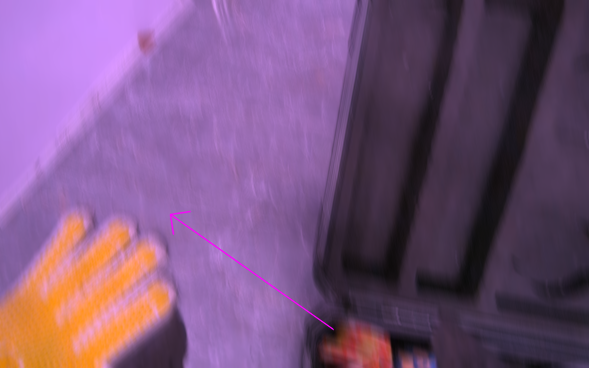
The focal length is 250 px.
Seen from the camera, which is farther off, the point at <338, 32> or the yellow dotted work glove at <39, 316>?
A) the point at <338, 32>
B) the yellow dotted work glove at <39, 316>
A
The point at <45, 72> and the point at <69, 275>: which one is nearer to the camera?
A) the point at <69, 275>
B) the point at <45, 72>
A
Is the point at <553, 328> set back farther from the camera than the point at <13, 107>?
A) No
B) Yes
A
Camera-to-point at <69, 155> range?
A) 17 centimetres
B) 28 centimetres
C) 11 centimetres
B
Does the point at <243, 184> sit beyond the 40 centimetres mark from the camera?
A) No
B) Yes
A
